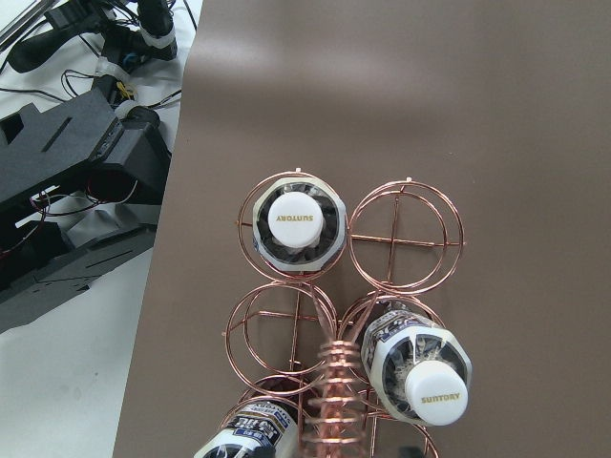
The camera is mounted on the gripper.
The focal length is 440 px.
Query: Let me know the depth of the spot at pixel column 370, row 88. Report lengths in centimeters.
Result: 45.4
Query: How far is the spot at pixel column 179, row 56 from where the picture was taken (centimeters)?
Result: 57.5
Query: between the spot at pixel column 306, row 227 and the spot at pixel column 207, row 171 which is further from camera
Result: spot at pixel column 207, row 171
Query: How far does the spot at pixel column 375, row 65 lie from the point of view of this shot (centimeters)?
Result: 45.5
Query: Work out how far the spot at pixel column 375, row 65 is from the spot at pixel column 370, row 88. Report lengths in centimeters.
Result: 2.4
